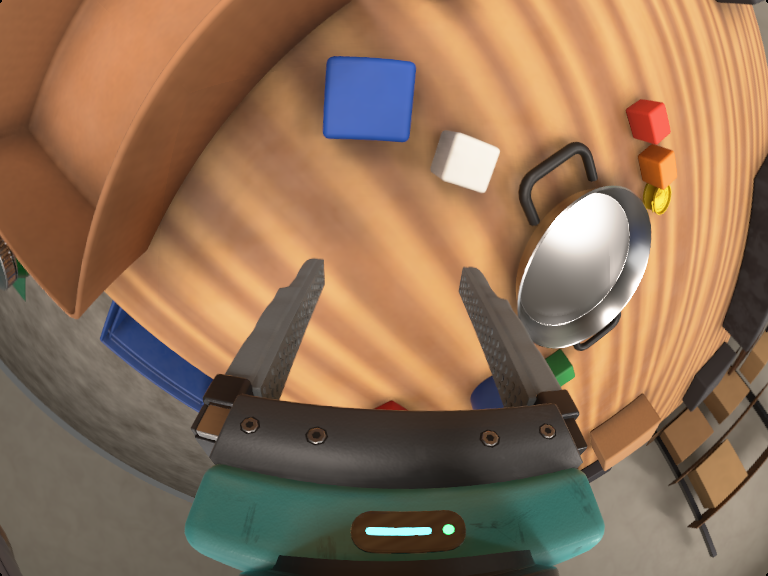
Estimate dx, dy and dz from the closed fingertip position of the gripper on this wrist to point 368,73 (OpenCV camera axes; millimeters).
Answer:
(-14, -108, -43)

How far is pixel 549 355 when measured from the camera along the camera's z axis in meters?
0.320

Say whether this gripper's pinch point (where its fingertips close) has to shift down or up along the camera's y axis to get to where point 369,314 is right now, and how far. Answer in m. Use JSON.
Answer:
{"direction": "down", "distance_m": 0.031}

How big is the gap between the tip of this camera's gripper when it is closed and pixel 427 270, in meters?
0.072

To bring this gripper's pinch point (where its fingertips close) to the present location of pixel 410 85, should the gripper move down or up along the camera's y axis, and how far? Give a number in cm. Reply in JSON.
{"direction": "up", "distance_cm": 10.4}

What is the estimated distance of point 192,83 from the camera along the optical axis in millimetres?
79

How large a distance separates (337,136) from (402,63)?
0.056 meters

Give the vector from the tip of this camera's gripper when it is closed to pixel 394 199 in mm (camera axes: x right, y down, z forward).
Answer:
(2, -55, 30)

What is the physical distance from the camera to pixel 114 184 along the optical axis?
79mm

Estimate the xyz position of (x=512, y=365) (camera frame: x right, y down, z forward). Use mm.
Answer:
(45, 27, 91)

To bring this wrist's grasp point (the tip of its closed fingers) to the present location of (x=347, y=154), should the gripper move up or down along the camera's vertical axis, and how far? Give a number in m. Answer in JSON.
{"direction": "up", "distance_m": 0.081}

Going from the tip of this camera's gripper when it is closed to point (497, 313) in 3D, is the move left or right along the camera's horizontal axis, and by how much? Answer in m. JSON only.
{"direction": "right", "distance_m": 0.044}

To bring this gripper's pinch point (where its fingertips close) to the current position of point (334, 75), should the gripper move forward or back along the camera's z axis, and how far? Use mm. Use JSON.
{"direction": "back", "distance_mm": 44}

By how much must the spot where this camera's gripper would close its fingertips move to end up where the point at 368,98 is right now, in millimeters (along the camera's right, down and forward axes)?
(-14, -96, -35)

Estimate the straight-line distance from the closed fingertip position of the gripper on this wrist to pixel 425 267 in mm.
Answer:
70

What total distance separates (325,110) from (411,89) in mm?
49

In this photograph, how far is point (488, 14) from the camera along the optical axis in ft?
0.408

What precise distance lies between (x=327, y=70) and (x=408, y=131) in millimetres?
58

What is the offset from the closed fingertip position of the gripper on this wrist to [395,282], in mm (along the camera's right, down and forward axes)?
(4, 3, 68)

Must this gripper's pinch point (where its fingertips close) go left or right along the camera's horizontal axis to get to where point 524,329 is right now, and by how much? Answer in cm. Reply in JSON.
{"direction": "right", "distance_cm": 5.3}
